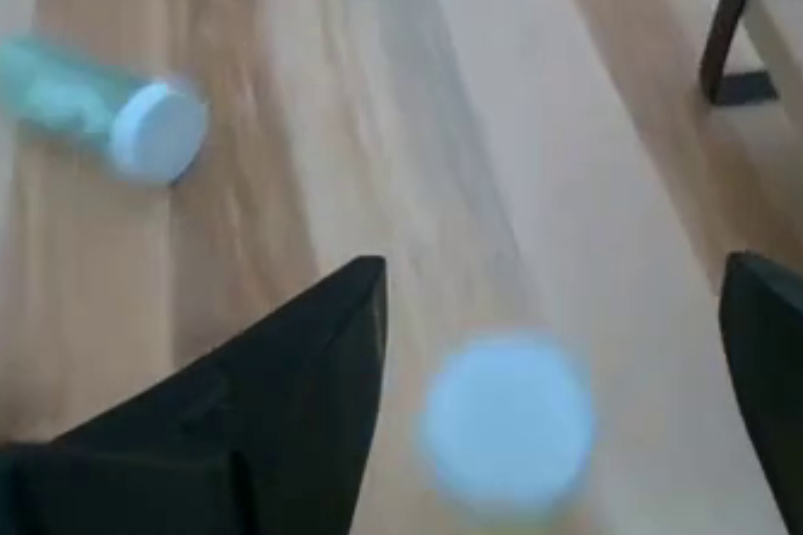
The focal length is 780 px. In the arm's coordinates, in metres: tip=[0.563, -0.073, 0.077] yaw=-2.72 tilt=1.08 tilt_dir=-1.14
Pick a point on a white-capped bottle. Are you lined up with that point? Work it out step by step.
White-capped bottle: at (505, 425)
Where the gripper would land if lowered straight down: (558, 345)
Gap right in the picture ~ -0.008 m
Gap up in the picture ~ -0.013 m
Picture right, in the arm's axes = (cos(yaw), sin(yaw)) = (cos(-2.72), sin(-2.72)) = (-0.912, -0.409)
Picture up, in the arm's axes = (-sin(yaw), cos(yaw)) = (0.409, -0.912)
Move = gap right * picture right + gap up * picture up = -0.008 * (-0.912, -0.409) + (-0.013) * (0.409, -0.912) = (0.002, 0.015) m
New position = tip + move = (0.563, -0.073) + (0.002, 0.015) = (0.565, -0.058) m
Length of the move = sqrt(0.002**2 + 0.015**2) = 0.015 m
Lined up (within 0.02 m)? 0.015 < 0.02, so yes
